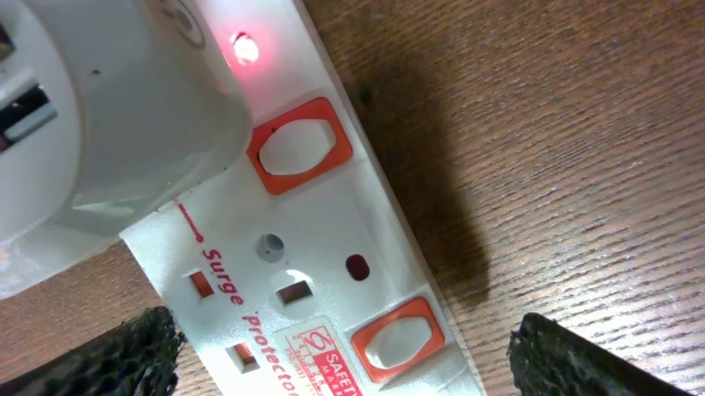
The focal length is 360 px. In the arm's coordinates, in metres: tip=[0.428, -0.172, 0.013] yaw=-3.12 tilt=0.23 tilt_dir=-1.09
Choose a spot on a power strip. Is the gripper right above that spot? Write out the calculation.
Power strip: at (297, 253)
Spot straight below the gripper: (348, 328)
Gap right in the image ≈ -0.012 m
Gap up in the image ≈ 0.023 m
Image right, in the arm's axes = (cos(yaw), sin(yaw)) = (cos(-3.12), sin(-3.12)) = (-1.000, -0.022)
Image up, in the arm's axes = (-sin(yaw), cos(yaw)) = (0.022, -1.000)
Move = gap right × image right + gap up × image up = -0.012 × (-1.000, -0.022) + 0.023 × (0.022, -1.000) = (0.013, -0.023) m
Target = tip + move = (0.428, -0.172) + (0.013, -0.023) = (0.441, -0.195) m
Distance to move = √(0.013² + (-0.023)²) = 0.026 m
Lined up (within 0.02 m)? 0.026 ≥ 0.02, so no
